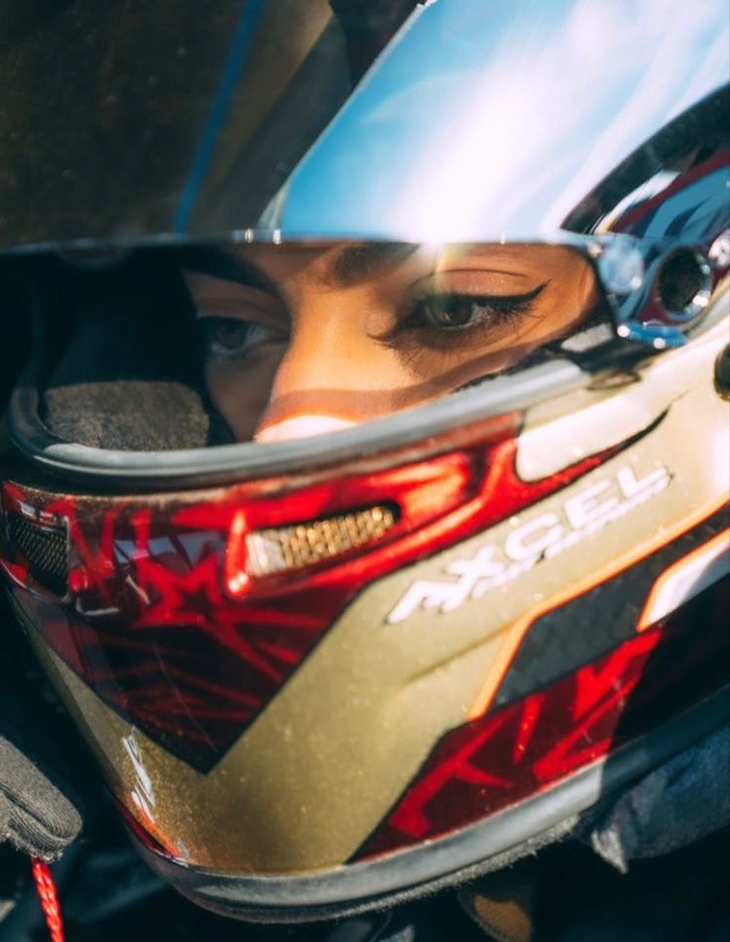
- Which has the lower depth value, the spot at 190,796 or the spot at 170,412?
- The spot at 190,796
- Less than 94 cm from the camera: is that where the axcel logo at pixel 533,542 is? Reply YES or NO.
- YES
- How far does the spot at 44,334 lie from the point of view of this shot?
- 58.0 cm
- Find the distance between the spot at 281,20 and the camera.
- 42.4 cm
- I'd like to know the distance between the spot at 281,20 and the axcel logo at pixel 533,542.
- 15.1 cm
